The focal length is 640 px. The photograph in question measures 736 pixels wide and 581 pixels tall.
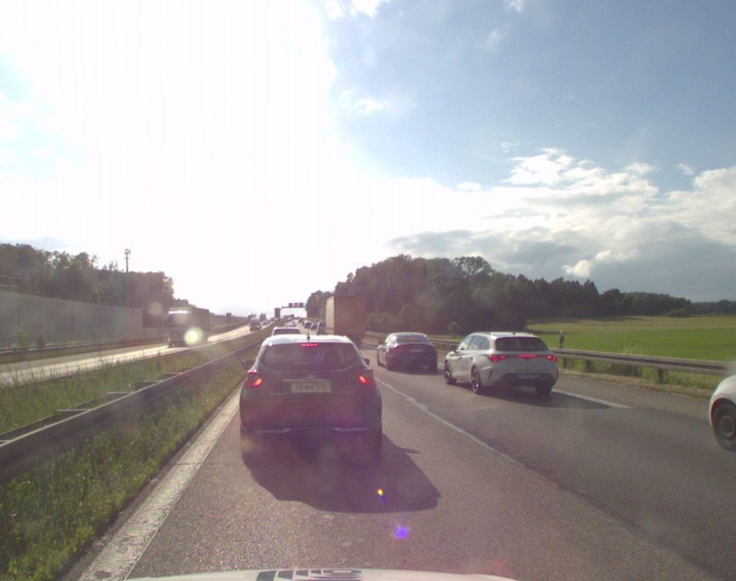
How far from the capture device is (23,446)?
15.3ft

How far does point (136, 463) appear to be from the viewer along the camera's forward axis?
6642 millimetres

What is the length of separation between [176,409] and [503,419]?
5.32 metres

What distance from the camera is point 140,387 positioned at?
9872 millimetres

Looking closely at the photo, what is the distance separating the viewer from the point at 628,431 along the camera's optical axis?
31.5ft

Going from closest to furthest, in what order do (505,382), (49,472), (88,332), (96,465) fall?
1. (49,472)
2. (96,465)
3. (505,382)
4. (88,332)

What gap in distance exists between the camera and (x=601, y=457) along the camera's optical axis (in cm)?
768

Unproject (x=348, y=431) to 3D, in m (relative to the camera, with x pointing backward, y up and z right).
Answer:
(-7.46, -1.63, -0.28)

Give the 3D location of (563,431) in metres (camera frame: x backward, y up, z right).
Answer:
(-9.53, -2.02, 2.74)

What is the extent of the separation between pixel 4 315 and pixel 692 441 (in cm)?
5685

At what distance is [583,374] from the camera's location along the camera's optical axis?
2014 centimetres

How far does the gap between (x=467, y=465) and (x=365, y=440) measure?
1.36m

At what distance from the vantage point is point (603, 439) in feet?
29.0

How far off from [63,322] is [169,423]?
6569 centimetres

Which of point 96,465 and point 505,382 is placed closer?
point 96,465

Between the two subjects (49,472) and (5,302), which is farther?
(5,302)

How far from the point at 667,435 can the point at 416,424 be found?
3.48m

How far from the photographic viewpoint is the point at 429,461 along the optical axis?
750cm

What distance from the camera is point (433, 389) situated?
16.1m

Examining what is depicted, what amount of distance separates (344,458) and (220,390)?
24.5ft

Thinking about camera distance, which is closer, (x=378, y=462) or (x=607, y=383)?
(x=378, y=462)

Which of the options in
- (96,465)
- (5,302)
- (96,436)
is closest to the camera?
(96,465)

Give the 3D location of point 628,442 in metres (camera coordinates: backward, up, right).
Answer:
(-8.67, -1.96, 3.32)
